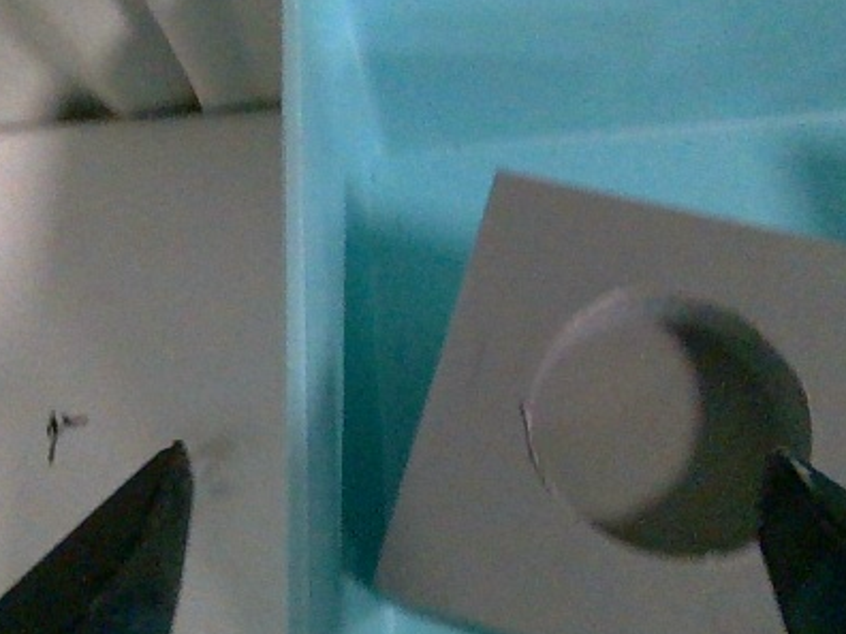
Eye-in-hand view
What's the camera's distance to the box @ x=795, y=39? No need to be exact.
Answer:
approx. 10 inches
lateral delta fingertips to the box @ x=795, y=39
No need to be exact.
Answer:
right 4 inches
